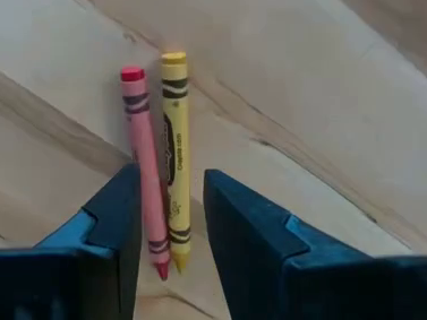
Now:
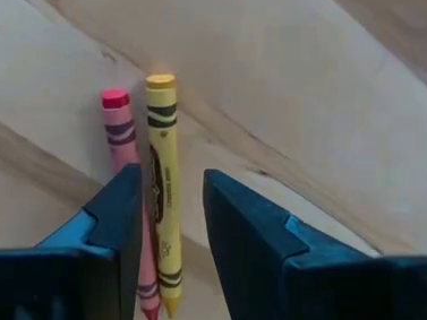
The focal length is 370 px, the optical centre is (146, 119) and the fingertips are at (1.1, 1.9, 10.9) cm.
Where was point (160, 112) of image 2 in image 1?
[173, 85]
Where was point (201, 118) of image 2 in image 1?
[209, 91]
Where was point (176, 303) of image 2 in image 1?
[184, 259]
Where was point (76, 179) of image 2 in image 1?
[96, 143]
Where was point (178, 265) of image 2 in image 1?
[187, 223]
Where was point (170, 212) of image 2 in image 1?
[181, 174]
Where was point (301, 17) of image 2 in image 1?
[299, 5]
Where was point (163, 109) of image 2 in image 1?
[176, 82]
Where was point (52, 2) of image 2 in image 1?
out of view
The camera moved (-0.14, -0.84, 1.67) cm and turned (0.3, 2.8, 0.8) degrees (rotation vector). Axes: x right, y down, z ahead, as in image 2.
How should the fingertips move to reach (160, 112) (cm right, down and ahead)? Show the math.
Same point in image 1: (173, 85)
Lens distortion: small
Corrected for the turn = (173, 85) rotated by (-0.3, -2.8, -0.8) degrees = (154, 87)
Disparity in y = 87 − 112 = -25 px
Pixels from centre = 87 − 119 = -32 px
Depth = (focal length × move down − pixels from centre × move ahead) ÷ disparity = (370 × (-0.84) − (-32) × 1.67) ÷ (-25) = (-310.8 − (-53.44)) ÷ (-25) = -257.36 ÷ (-25) = 10.3 cm
Right of the camera = (x − centre x) × depth ÷ focal length = (160 − 146) × 10.3 ÷ 370 = 0.4 cm
Down from the camera = (y − centre y) × depth ÷ focal length = (112 − 119) × 10.3 ÷ 370 = -0.2 cm
From the fingertips = (right, down, depth) − fingertips = (0.4, -0.2, 10.3) − (1.1, 1.9, 10.9) = (-0.7, -2.1, -0.6) cm
Would closing now pinch that exact spot? no
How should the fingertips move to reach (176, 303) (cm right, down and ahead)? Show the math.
Same point in image 1: (184, 259)
Lens distortion: small
Corrected for the turn = (184, 259) rotated by (-0.3, -2.8, -0.8) degrees = (168, 260)
Disparity in y = 260 − 303 = -43 px
Pixels from centre = 260 − 119 = 141 px
Depth = (focal length × move down − pixels from centre × move ahead) ÷ disparity = (370 × (-0.84) − 141 × 1.67) ÷ (-43) = (-310.8 − 235.47) ÷ (-43) = -546.27 ÷ (-43) = 12.7 cm
Right of the camera = (x − centre x) × depth ÷ focal length = (176 − 146) × 12.7 ÷ 370 = 1.0 cm
Down from the camera = (y − centre y) × depth ÷ focal length = (303 − 119) × 12.7 ÷ 370 = 6.3 cm
From the fingertips = (right, down, depth) − fingertips = (1.0, 6.3, 12.7) − (1.1, 1.9, 10.9) = (-0.1, 4.4, 1.8) cm
Would closing now pinch that exact spot? no
